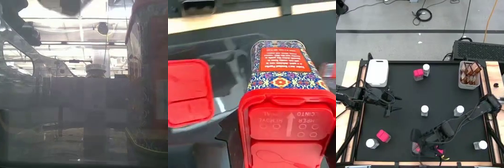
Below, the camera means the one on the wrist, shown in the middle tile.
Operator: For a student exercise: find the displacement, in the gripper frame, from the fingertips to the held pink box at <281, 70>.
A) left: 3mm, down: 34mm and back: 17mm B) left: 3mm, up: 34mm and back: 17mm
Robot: B
